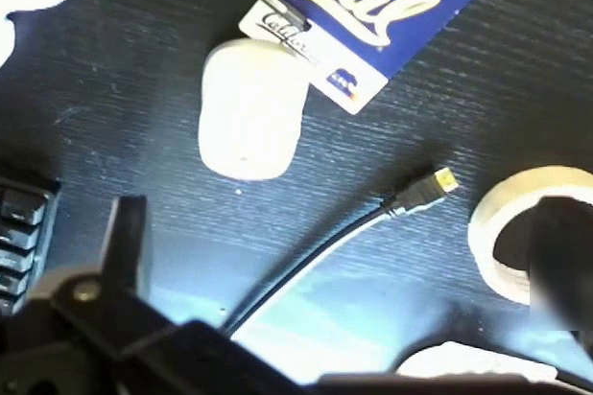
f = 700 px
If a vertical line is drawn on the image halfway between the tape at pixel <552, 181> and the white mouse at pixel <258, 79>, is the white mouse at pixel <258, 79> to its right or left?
Left
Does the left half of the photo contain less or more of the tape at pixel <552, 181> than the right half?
Less
